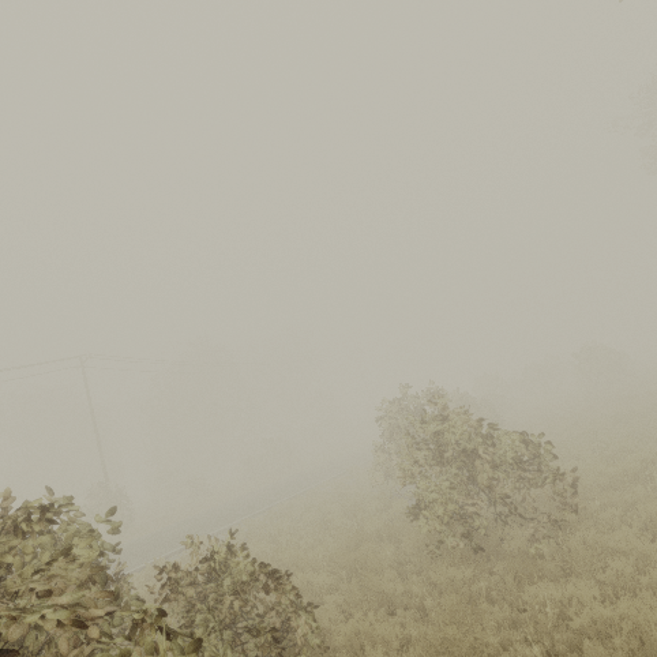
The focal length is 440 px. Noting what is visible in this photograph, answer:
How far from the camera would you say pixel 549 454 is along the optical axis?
8146 millimetres

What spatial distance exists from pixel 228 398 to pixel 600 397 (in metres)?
33.0

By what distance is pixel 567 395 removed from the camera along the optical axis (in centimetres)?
3388

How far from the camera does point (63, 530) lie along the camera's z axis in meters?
4.25

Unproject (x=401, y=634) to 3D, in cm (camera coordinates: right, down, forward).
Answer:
(99, 426, 585)

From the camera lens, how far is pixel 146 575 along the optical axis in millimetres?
12532

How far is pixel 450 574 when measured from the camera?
6.69m

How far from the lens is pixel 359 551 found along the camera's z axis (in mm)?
9023

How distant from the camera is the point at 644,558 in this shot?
624cm

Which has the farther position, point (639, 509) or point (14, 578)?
point (639, 509)

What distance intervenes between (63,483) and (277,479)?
3064 cm

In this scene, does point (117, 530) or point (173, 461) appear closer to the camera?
point (117, 530)

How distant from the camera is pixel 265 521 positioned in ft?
53.3

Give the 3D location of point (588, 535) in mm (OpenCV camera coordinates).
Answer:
(4138, 3372, 7160)

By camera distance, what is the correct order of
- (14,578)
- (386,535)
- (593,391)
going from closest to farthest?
1. (14,578)
2. (386,535)
3. (593,391)

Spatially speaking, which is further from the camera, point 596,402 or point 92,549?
point 596,402

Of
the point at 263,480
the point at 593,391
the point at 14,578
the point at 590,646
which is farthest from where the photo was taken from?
the point at 263,480
